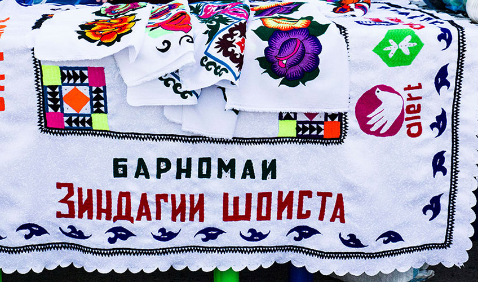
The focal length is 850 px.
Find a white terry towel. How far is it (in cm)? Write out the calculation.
Location: (162, 92)
Opposite edges: (126, 94), (200, 91)
Apparent size = √((200 − 126)² + (94 − 91)²) = 74 px
Real size ≈ 16.1 cm
Depth = focal length × real size / apparent size = 850 × 16.1 / 74 = 184.9 cm
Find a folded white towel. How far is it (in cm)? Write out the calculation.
Location: (92, 32)
Opposite edges: (35, 44), (146, 21)
Apparent size = √((146 − 35)² + (44 − 21)²) = 113 px
Real size ≈ 24.9 cm
Depth = focal length × real size / apparent size = 850 × 24.9 / 113 = 187.3 cm
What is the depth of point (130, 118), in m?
1.90
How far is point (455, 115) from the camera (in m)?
1.94
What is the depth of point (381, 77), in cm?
190.0
